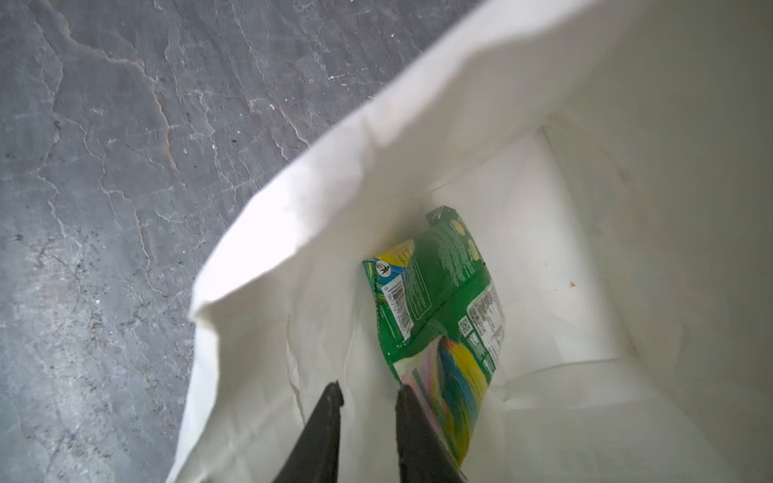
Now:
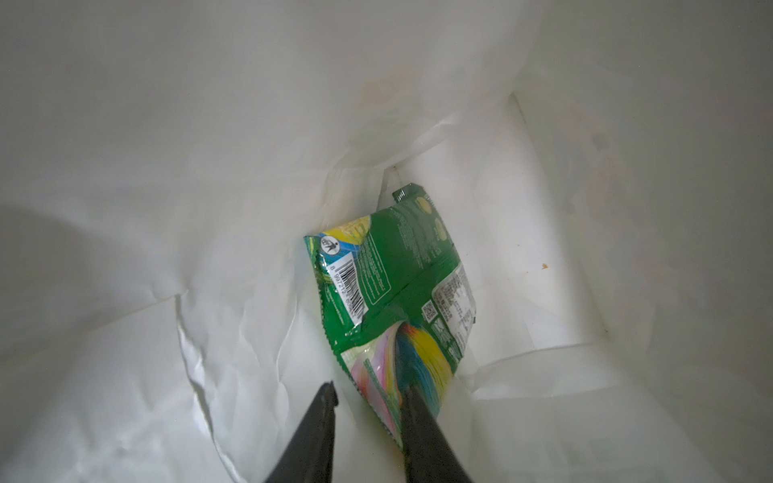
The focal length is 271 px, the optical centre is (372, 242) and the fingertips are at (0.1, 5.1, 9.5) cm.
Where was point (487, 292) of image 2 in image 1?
[516, 307]
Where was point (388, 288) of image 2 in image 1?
[429, 305]
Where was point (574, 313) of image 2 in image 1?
[601, 331]
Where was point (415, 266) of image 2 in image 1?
[452, 285]
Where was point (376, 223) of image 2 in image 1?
[418, 247]
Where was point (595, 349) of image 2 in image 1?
[623, 365]
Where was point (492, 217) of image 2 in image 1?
[520, 239]
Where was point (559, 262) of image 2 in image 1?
[587, 281]
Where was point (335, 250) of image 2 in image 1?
[387, 273]
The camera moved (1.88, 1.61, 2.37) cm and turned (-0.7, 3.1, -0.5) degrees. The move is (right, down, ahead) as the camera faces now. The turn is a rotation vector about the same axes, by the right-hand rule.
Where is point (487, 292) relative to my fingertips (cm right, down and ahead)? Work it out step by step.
Same point in image 1: (516, 307)
Lens distortion: small, but non-square pixels can throw off triangulation
Estimated depth ≈ 24.5 cm
Right of the camera ≈ 10.4 cm
Down from the camera ≈ 4.2 cm
From the fingertips = (right, down, depth) - fingertips = (10.4, 4.2, 24.5) - (0.1, 5.1, 9.5) = (10.3, -0.9, 15.0) cm
Between the fingers? no
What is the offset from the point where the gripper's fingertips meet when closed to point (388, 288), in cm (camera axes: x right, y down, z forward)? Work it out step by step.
Same point in image 1: (429, 305)
Lens distortion: small
Corrected for the turn = (429, 305) rotated by (0.7, -3.1, 0.5) degrees = (413, 301)
Parallax in x = 413 - 388 = 25 px
Pixels from centre = 413 - 372 = 41 px
Depth = (focal length × move right - pixels from centre × move ahead) / parallax = (271 × 1.88 - 41 × 2.37) / 25 = (509.48 - 97.17) / 25 = 412.31 / 25 = 16.5 cm
Right of the camera = (x - centre x) × depth / focal length = (388 - 372) × 16.5 / 271 = 1.0 cm
Down from the camera = (y - centre y) × depth / focal length = (288 - 242) × 16.5 / 271 = 2.8 cm
From the fingertips = (right, down, depth) - fingertips = (1.0, 2.8, 16.5) - (0.1, 5.1, 9.5) = (0.9, -2.3, 7.0) cm
Between the fingers? no
